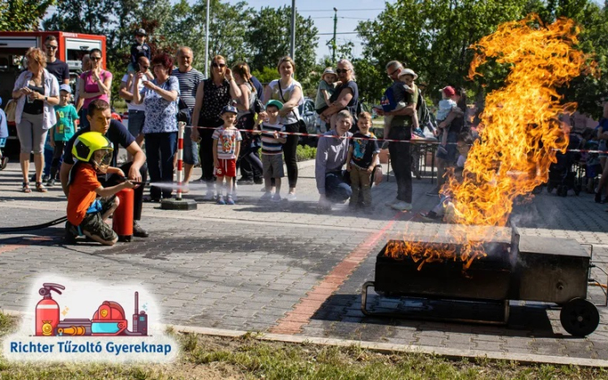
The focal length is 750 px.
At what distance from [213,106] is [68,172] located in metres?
4.63

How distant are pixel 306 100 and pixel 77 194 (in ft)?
70.6

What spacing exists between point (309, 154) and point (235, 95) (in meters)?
10.0

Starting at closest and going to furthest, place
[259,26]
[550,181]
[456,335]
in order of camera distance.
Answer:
[456,335]
[550,181]
[259,26]

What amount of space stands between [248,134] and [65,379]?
10.1 metres

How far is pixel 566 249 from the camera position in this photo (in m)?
6.17

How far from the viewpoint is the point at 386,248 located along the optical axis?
6.35 meters

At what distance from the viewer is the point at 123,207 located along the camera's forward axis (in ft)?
28.8

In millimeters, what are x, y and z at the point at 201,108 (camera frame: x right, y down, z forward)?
(-1749, -1382, 12828)

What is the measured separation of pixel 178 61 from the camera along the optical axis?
13.0 meters

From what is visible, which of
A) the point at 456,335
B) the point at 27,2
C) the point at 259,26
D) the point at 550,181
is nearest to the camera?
the point at 456,335

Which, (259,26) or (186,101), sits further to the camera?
(259,26)

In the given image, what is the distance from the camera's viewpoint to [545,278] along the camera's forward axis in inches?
233

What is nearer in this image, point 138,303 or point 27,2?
point 138,303

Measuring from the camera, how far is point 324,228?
10641mm

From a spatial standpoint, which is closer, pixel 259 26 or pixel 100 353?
pixel 100 353

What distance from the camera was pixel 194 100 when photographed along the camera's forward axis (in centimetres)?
1320

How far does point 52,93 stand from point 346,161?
17.2 feet

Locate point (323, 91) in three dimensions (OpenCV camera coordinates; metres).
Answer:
(0.36, -1.78, 13.58)

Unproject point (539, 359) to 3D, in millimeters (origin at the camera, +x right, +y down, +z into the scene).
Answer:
(1596, 1148, 5098)

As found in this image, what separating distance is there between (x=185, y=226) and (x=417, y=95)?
16.2 ft

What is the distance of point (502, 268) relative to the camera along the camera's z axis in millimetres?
5926

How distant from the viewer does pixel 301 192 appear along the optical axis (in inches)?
578
